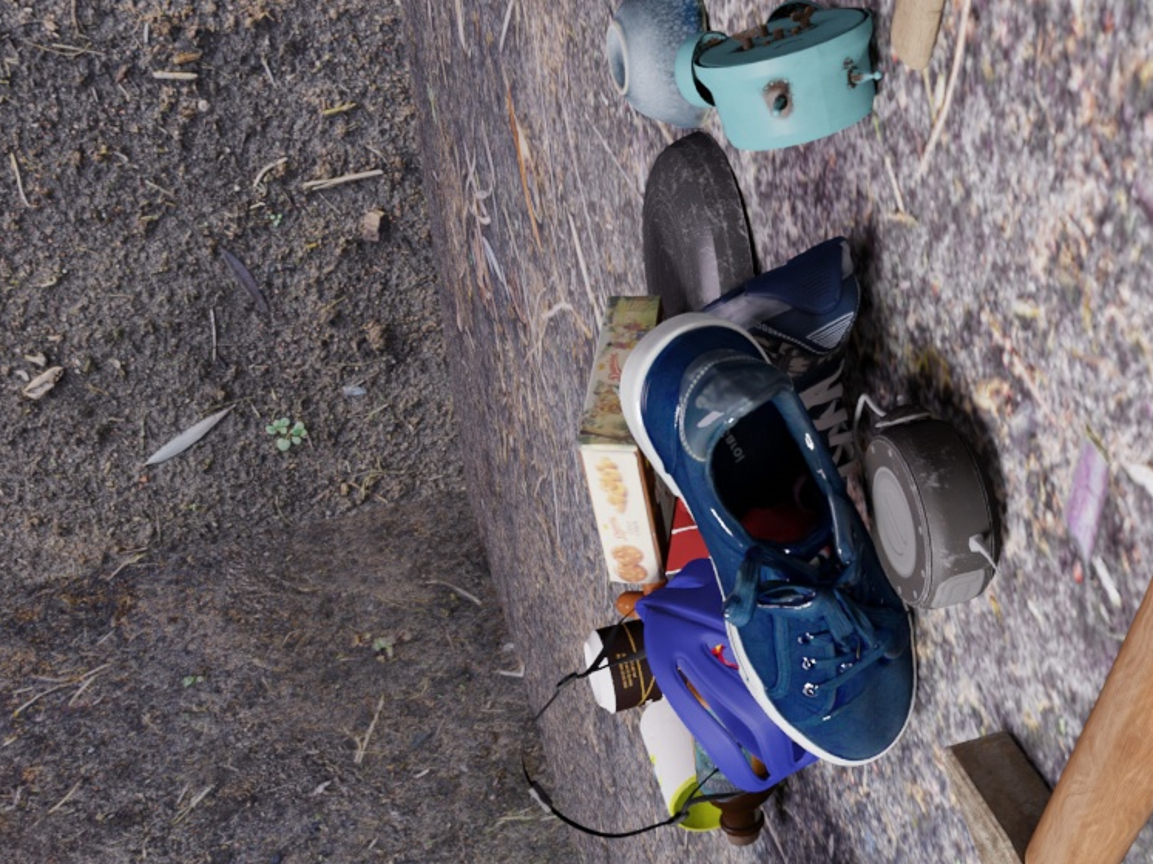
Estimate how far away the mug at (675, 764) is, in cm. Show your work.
Edge pixels: (654, 701), (701, 831)
Physical size ≈ 12.6 cm
Apparent size = √((701 - 654)² + (831 - 701)²) = 138 px
Focal length ≈ 1420 px
Depth = focal length × physical size / apparent size = 1420 × 12.6 / 138 = 129.7 cm
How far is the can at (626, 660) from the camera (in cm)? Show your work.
Edge pixels: (606, 626), (628, 709)
Physical size ≈ 7.3 cm
Apparent size = √((628 - 606)² + (709 - 626)²) = 86 px
Depth = focal length × physical size / apparent size = 1420 × 7.3 / 86 = 120.5 cm
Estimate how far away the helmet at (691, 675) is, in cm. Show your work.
Edge pixels: (634, 605), (758, 831)
Physical size ≈ 17.0 cm
Apparent size = √((758 - 634)² + (831 - 605)²) = 258 px
Depth = focal length × physical size / apparent size = 1420 × 17.0 / 258 = 93.6 cm
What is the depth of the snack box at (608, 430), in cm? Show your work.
Edge pixels: (617, 296), (623, 586)
Physical size ≈ 20.2 cm
Apparent size = √((623 - 617)² + (586 - 296)²) = 290 px
Depth = focal length × physical size / apparent size = 1420 × 20.2 / 290 = 98.9 cm
